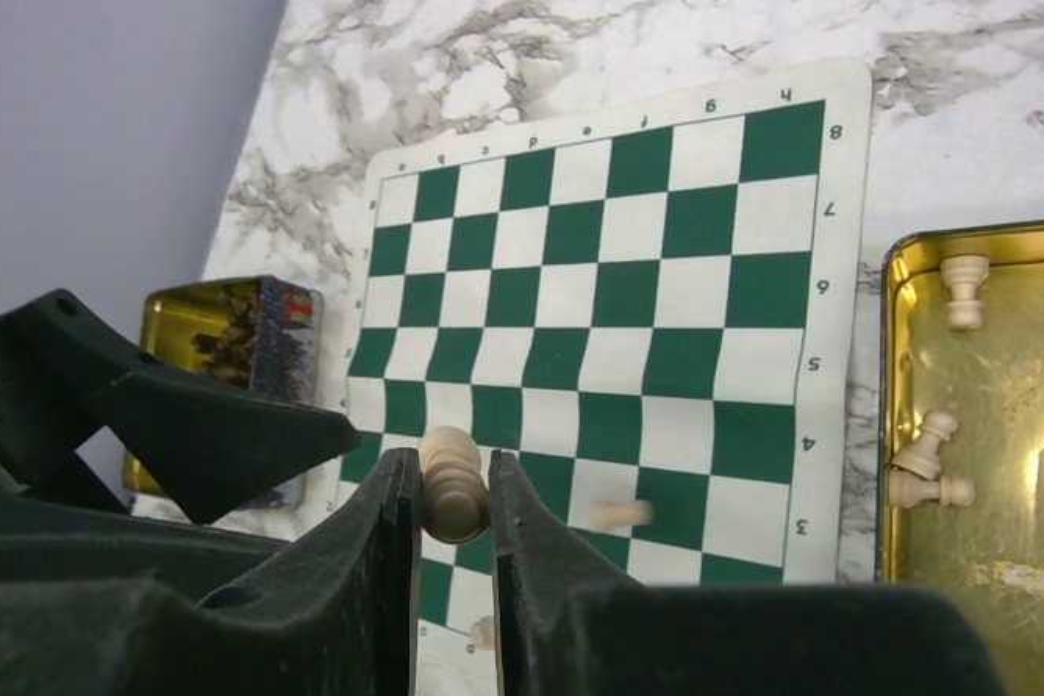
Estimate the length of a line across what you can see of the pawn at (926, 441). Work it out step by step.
Real size ≈ 2.6 cm
Edges: (912, 472), (940, 412)
Size in the image = √((940 − 912)² + (472 − 412)²) = 66 px
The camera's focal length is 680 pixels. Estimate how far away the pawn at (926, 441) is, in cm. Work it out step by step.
Distance from the camera = focal length × real size / size in the image = 680 × 2.6 / 66 = 26.8 cm
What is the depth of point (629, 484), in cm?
35.2
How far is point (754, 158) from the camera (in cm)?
33.7
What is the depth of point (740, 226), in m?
0.337
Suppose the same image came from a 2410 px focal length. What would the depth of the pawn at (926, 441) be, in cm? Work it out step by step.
Distance from the camera = focal length × real size / size in the image = 2410 × 2.6 / 66 = 94.9 cm
